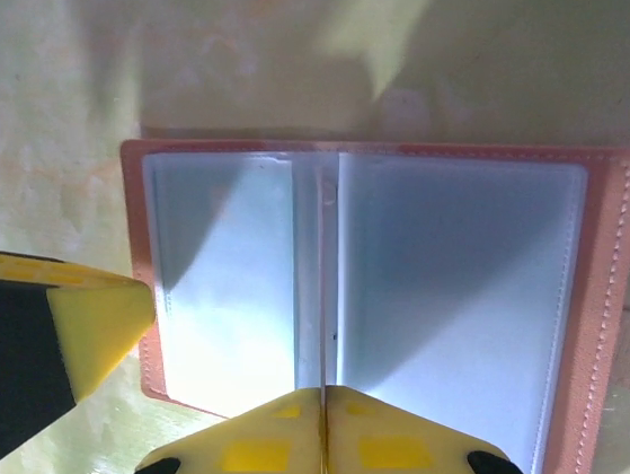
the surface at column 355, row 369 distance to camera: 13.2 cm
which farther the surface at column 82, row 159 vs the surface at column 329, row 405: The surface at column 82, row 159
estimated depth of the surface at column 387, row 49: 12.1 cm
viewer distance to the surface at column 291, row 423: 7.4 cm
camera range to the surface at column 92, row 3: 15.6 cm
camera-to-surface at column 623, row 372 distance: 11.7 cm
